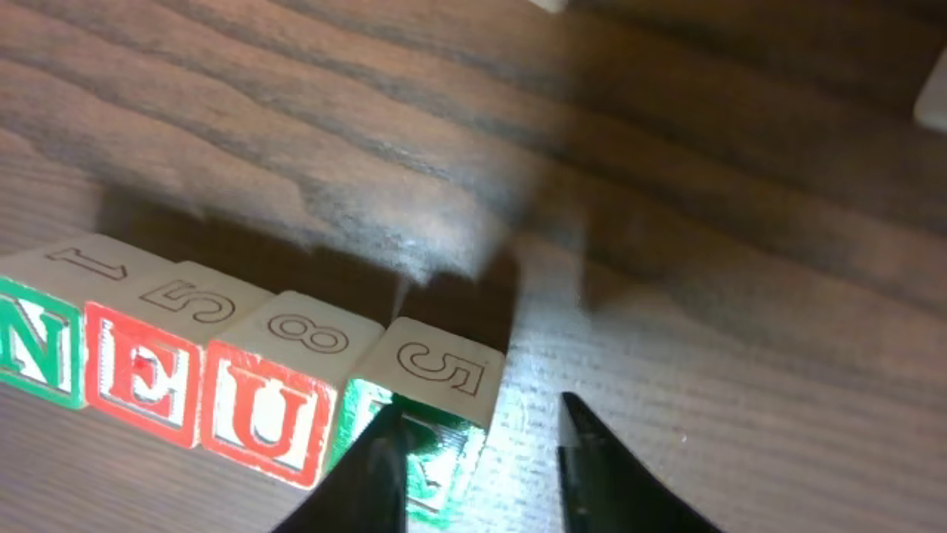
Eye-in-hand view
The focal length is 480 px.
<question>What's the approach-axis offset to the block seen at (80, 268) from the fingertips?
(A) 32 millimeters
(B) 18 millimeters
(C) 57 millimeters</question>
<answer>A</answer>
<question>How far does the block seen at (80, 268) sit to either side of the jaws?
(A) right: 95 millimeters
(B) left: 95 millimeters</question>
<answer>B</answer>
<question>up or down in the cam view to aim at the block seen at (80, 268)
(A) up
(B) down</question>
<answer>A</answer>
